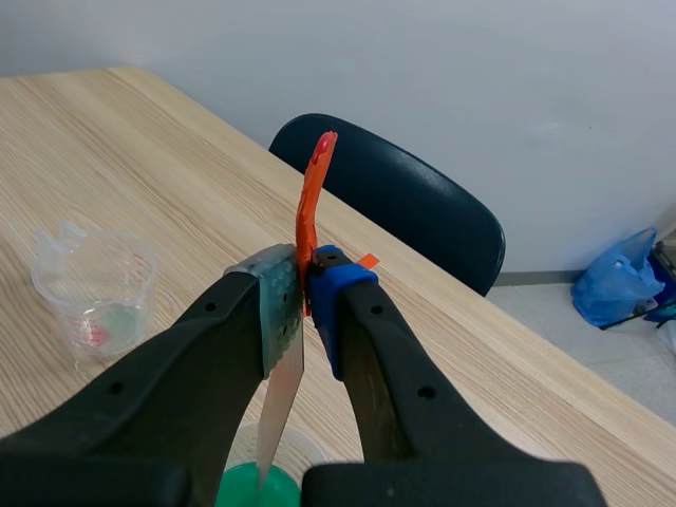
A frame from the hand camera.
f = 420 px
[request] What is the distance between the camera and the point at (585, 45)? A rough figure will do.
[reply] 1034 mm
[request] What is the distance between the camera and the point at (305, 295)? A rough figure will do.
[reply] 127 mm
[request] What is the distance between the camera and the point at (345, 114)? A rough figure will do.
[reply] 1013 mm
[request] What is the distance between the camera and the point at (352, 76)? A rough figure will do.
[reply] 950 mm
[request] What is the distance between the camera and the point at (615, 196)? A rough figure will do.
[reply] 1489 mm
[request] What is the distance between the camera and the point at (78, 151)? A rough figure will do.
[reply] 590 mm
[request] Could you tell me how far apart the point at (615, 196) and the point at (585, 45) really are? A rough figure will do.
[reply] 673 mm
